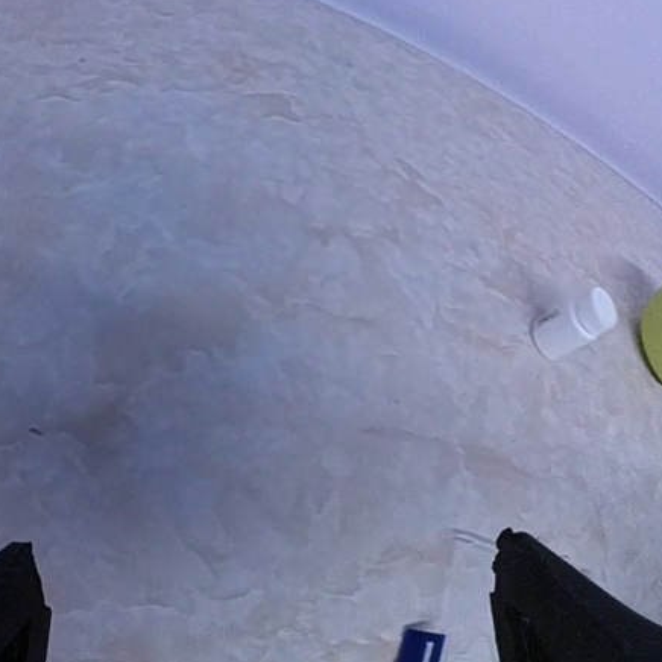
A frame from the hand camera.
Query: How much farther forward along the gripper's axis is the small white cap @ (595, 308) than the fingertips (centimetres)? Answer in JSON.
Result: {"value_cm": 20.9}
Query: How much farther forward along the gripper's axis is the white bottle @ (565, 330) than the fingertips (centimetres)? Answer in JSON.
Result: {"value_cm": 22.1}
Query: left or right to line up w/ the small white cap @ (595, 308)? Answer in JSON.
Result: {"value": "right"}
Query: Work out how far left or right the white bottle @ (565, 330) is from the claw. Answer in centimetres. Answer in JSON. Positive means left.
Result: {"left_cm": -20.6}
